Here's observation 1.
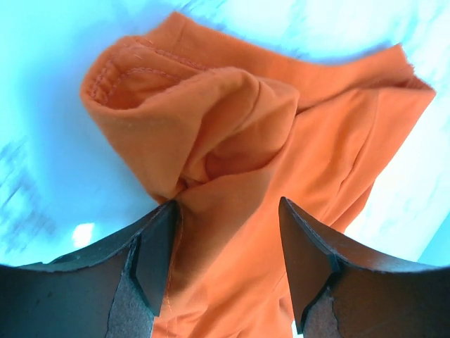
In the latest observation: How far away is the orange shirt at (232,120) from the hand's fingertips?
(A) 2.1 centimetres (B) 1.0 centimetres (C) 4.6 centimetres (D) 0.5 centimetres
(C) 4.6 centimetres

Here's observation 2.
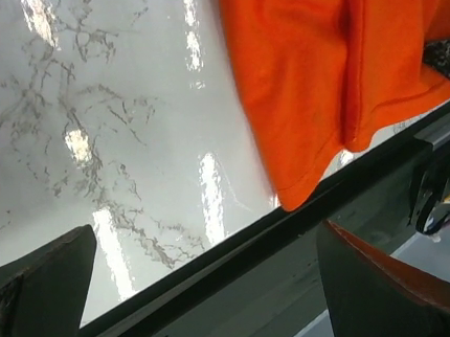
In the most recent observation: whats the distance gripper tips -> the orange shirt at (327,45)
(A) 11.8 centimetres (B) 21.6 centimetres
(A) 11.8 centimetres

